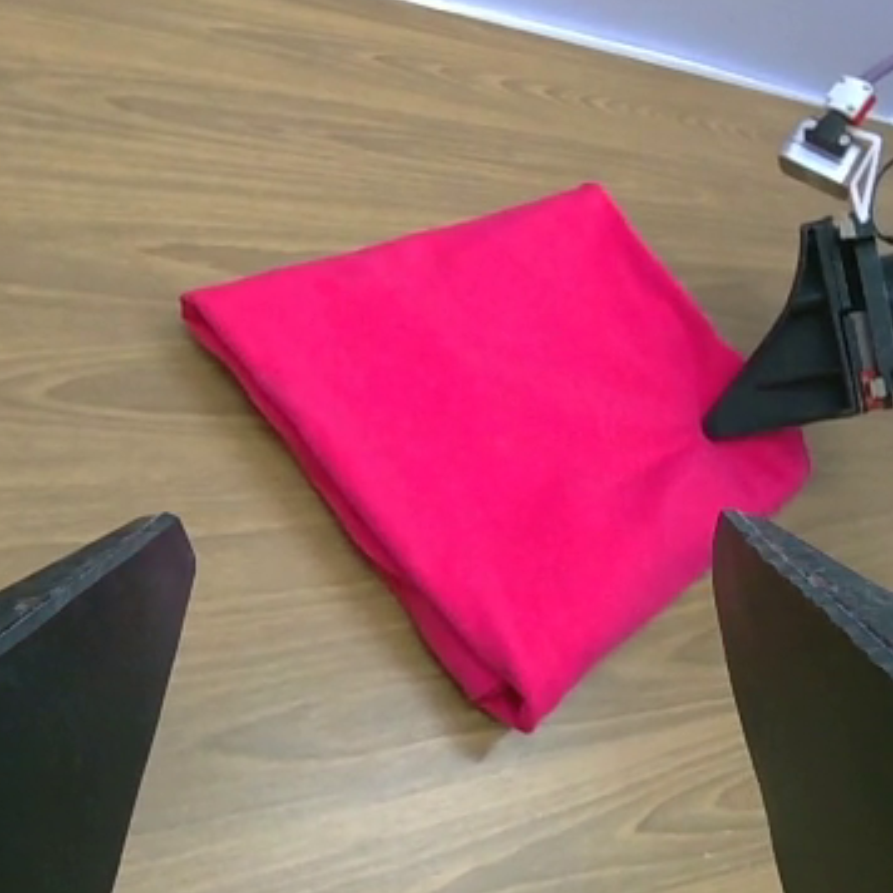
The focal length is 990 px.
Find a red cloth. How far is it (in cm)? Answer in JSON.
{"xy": [490, 387], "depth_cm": 46.1}
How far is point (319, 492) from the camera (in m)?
0.411
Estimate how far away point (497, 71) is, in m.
0.644
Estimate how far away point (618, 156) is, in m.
0.657
